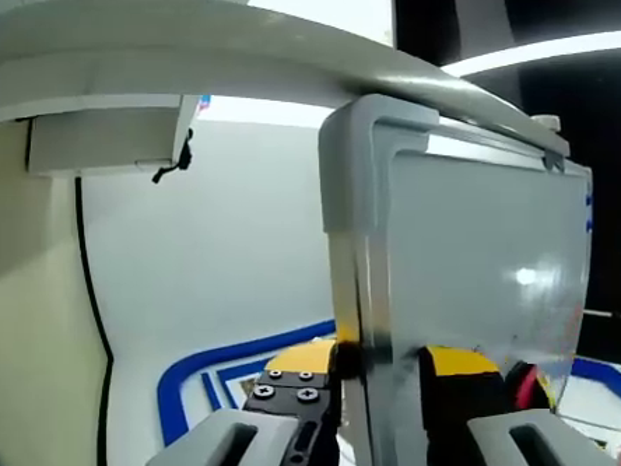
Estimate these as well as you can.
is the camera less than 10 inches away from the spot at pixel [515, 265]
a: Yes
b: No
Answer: a: Yes
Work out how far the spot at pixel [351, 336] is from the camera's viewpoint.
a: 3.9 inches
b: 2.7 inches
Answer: a: 3.9 inches
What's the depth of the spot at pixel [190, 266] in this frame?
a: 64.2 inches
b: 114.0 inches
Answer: a: 64.2 inches
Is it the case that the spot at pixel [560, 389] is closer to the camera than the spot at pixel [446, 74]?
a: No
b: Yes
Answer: a: No
